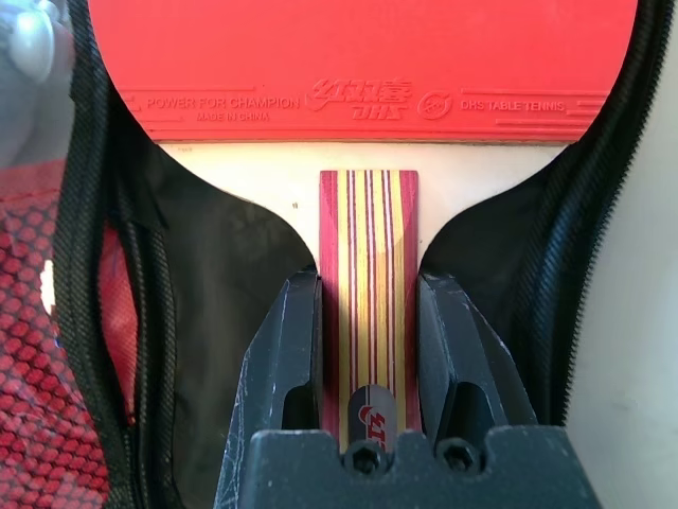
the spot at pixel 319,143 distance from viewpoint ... 10 centimeters
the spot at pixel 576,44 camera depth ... 9 centimeters
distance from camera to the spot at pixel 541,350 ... 10 centimeters
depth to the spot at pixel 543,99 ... 9 centimeters
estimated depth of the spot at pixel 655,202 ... 11 centimeters
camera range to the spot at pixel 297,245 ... 12 centimeters
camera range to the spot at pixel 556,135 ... 10 centimeters
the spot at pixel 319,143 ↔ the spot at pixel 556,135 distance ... 6 centimeters
